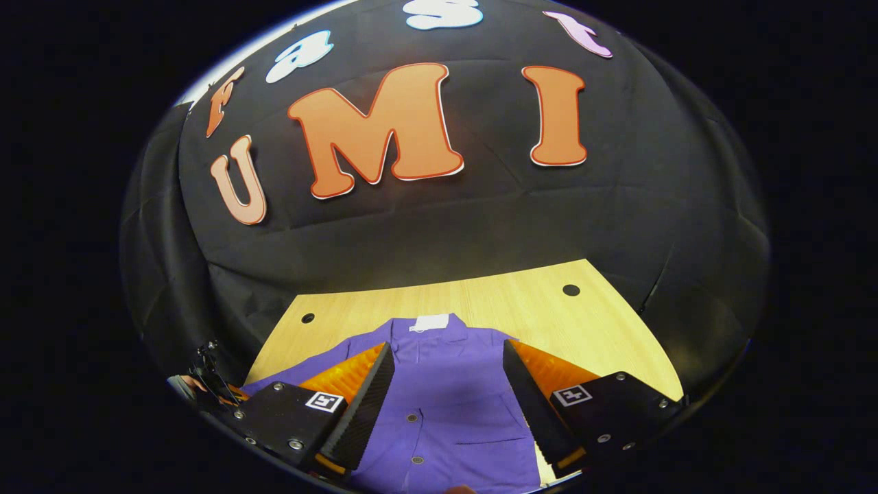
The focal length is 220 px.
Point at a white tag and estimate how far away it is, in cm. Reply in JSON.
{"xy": [428, 321], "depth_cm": 53.5}
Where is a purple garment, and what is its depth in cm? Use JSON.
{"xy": [461, 347], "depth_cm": 44.6}
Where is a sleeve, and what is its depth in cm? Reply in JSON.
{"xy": [315, 364], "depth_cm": 42.5}
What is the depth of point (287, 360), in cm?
44.0
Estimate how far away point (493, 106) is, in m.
0.34
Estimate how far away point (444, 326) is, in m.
0.51
